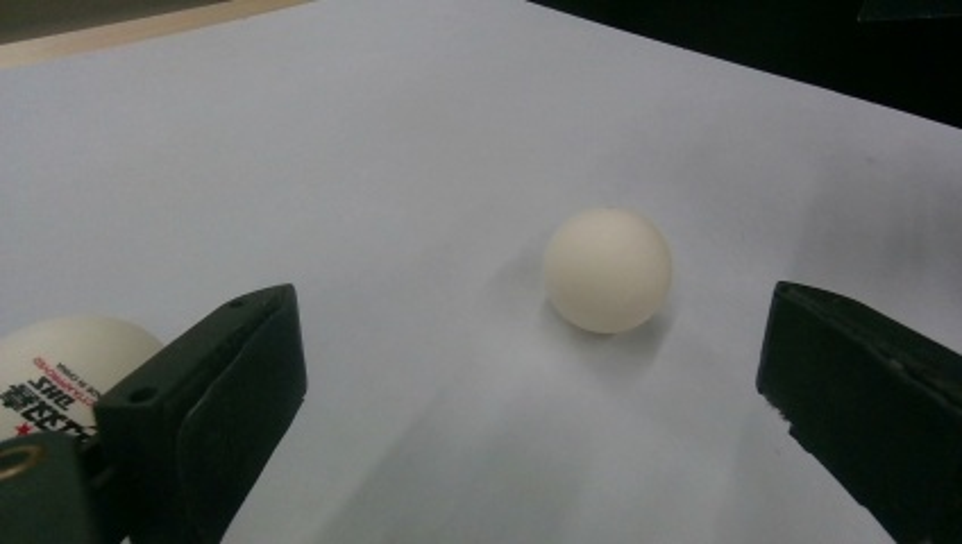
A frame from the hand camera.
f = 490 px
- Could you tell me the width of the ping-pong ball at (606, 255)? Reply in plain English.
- Just about 37 millimeters.
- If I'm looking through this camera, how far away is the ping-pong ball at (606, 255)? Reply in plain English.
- About 141 millimeters.
